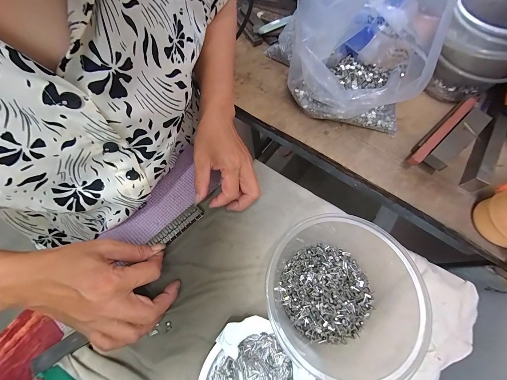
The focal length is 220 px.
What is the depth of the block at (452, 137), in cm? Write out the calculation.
Edge pixels: (407, 167), (477, 98)
Physical size ~ 13.3 cm
Size in pixels = sqrt((477 - 407)**2 + (167 - 98)**2) = 98 px
Depth = focal length * physical size / size in pixels = 220 * 13.3 / 98 = 29.9 cm
